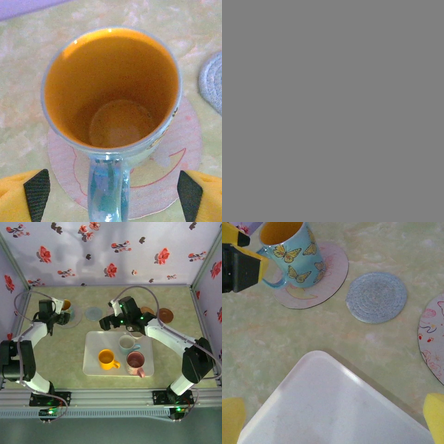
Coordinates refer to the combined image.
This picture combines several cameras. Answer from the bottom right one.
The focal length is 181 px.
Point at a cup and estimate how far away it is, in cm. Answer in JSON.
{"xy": [294, 254], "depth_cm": 29.8}
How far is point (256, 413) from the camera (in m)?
0.290
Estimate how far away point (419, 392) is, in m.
0.248
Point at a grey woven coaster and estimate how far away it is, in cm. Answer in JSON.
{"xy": [376, 297], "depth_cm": 32.0}
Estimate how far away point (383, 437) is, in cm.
23.7
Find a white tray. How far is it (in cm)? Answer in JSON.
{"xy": [329, 407], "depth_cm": 27.2}
